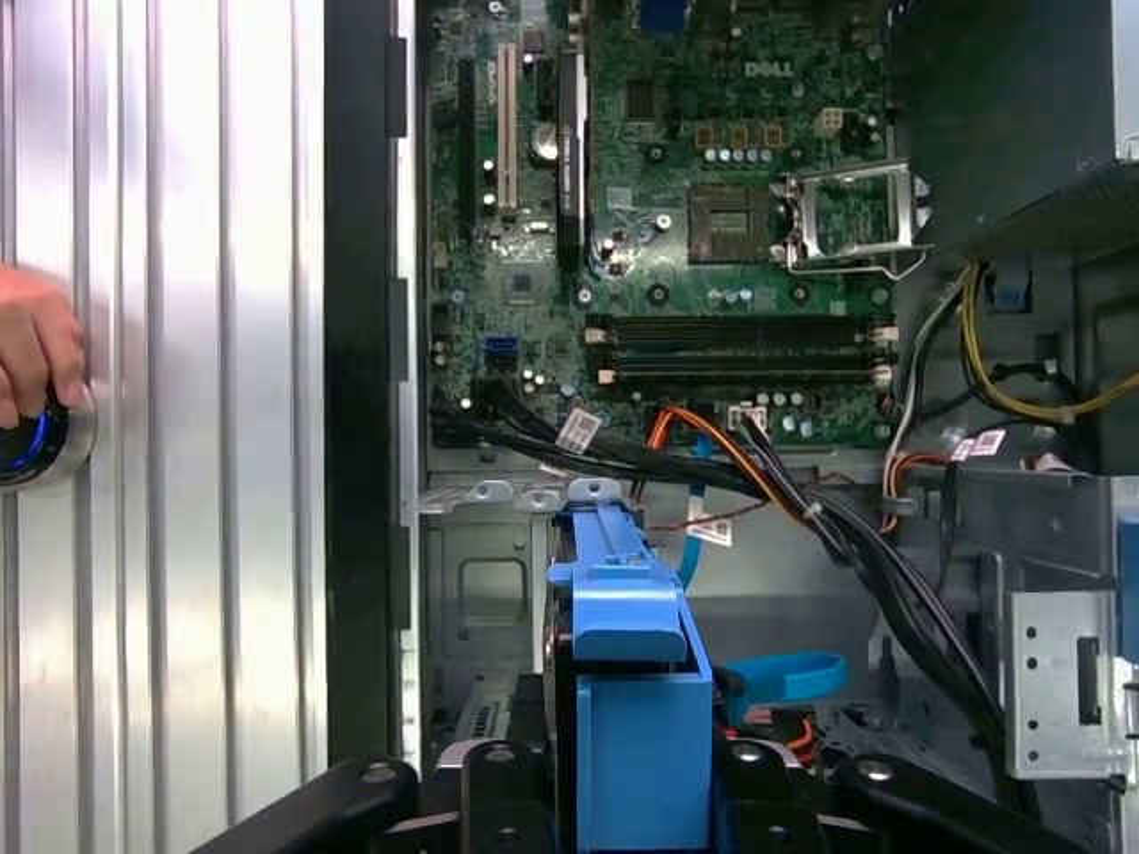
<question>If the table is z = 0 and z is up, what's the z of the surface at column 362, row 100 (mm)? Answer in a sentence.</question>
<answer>The surface at column 362, row 100 is 176 millimetres above the table.</answer>
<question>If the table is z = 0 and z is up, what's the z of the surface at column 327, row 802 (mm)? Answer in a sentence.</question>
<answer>The surface at column 327, row 802 is 289 millimetres above the table.</answer>
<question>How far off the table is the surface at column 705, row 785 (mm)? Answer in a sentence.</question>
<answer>The surface at column 705, row 785 is 279 millimetres above the table.</answer>
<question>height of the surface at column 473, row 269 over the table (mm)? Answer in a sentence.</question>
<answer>The surface at column 473, row 269 is 17 millimetres above the table.</answer>
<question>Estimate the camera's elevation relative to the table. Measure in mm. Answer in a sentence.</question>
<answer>The lens's height over the table is 388 millimetres.</answer>
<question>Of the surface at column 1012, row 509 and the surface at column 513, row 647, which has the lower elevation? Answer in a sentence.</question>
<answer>The one that's lower is the surface at column 513, row 647.</answer>
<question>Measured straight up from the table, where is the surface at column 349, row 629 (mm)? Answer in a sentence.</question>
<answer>The surface at column 349, row 629 is 176 millimetres above the table.</answer>
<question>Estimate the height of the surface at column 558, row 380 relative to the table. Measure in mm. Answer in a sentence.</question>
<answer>Relative to the table, the height of the surface at column 558, row 380 is 18 millimetres.</answer>
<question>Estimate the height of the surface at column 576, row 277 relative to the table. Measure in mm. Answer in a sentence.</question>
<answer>Measured up from the table, the surface at column 576, row 277 is at 17 millimetres.</answer>
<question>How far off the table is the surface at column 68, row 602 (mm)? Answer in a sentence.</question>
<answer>Measured up from the table, the surface at column 68, row 602 is at 0 millimetres.</answer>
